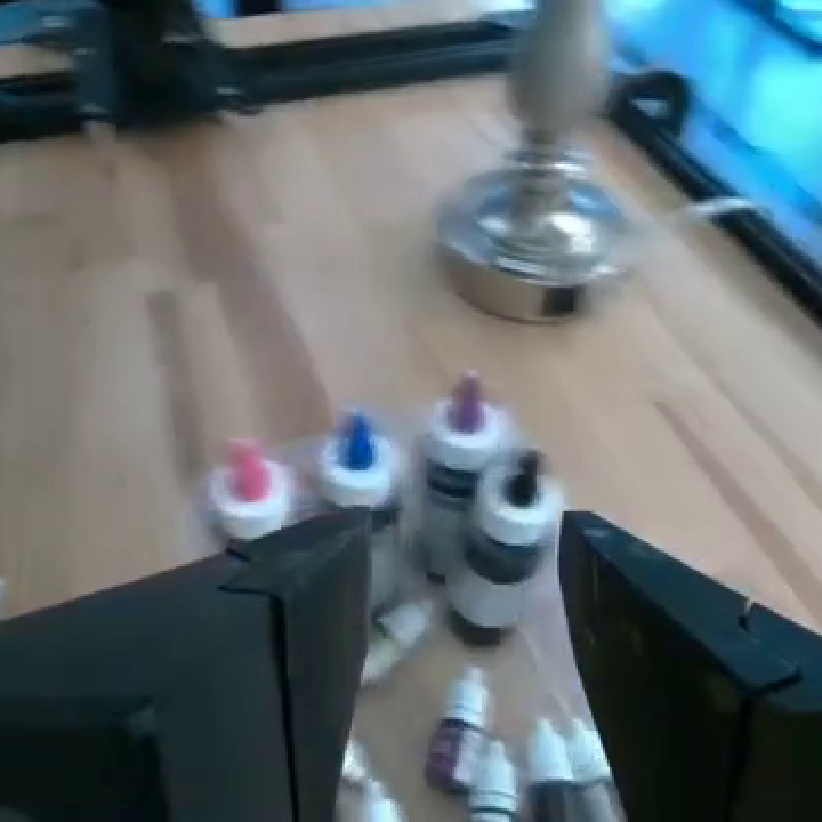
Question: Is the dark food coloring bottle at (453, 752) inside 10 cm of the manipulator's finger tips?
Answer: No

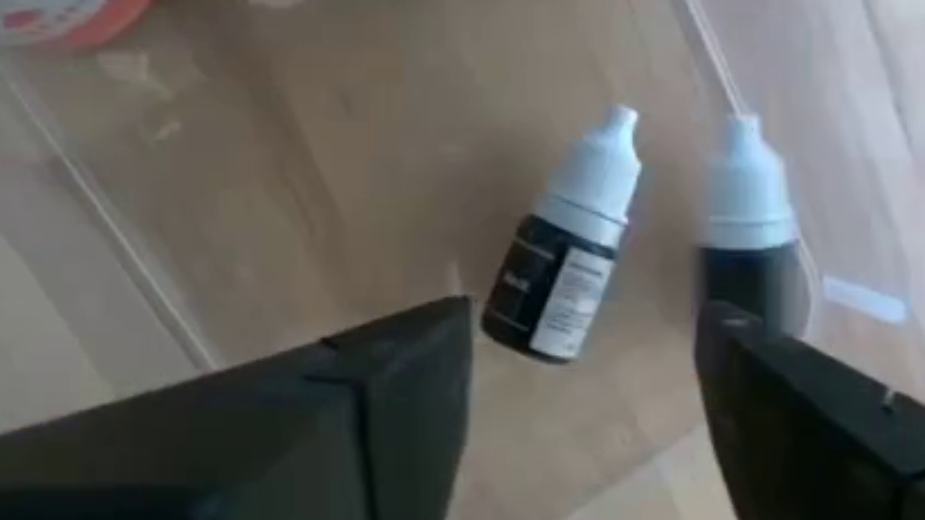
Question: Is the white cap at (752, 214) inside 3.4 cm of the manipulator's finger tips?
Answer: No

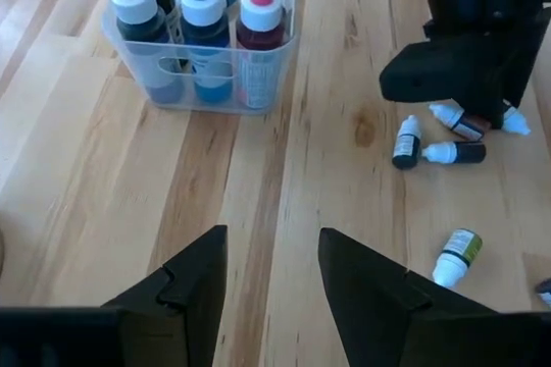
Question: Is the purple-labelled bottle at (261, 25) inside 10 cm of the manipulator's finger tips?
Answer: No

